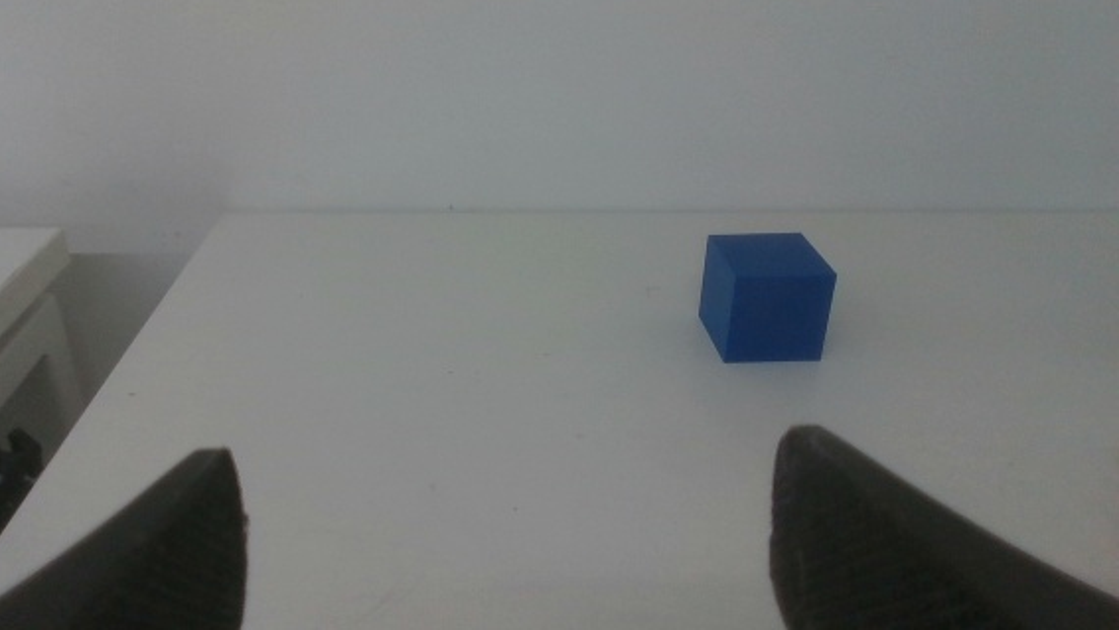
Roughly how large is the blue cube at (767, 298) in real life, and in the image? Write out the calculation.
True size ≈ 6.6 cm
Edge pixels: (701, 298), (831, 298)
Size in the image = 831 - 701 = 130 px
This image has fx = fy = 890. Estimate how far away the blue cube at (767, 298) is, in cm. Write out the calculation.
Distance = focal length · true size / size in the image = 890 · 6.6 / 130 = 45.2 cm
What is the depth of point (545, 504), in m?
0.373
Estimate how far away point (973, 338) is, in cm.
48.6
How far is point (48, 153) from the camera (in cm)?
64.0
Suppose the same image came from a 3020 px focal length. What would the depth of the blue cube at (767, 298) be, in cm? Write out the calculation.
Distance = focal length · true size / size in the image = 3020 · 6.6 / 130 = 153.3 cm
